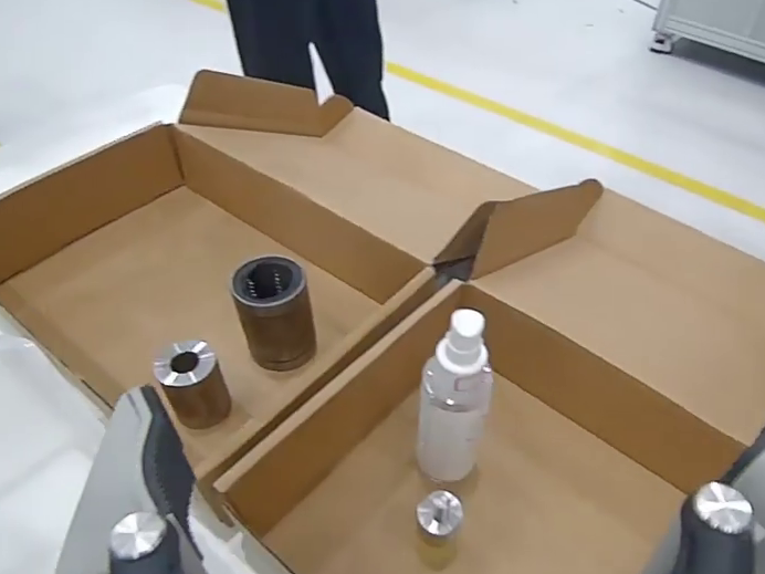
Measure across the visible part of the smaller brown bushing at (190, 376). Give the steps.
True size: about 6.0 cm
Endpoints: (174, 344), (215, 425)
Size in pixels = sqrt((215 - 174)^2 + (425 - 344)^2) = 91 px
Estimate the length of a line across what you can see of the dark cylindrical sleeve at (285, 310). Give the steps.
True size: about 4.8 cm
Endpoints: (240, 323), (311, 304)
Size in pixels = sqrt((311 - 240)^2 + (323 - 304)^2) = 73 px
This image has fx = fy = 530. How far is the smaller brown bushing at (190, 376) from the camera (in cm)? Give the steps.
Distance = focal length * true size / size in pixels = 530 * 6.0 / 91 = 34.9 cm
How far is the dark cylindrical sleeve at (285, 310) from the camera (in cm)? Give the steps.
Distance = focal length * true size / size in pixels = 530 * 4.8 / 73 = 34.8 cm
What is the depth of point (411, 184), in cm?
58.9
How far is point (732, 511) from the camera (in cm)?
8.2
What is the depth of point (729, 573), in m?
0.076
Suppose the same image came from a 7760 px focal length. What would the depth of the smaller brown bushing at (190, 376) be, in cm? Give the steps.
Distance = focal length * true size / size in pixels = 7760 * 6.0 / 91 = 511.6 cm
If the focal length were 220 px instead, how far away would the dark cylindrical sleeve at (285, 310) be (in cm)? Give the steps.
Distance = focal length * true size / size in pixels = 220 * 4.8 / 73 = 14.5 cm
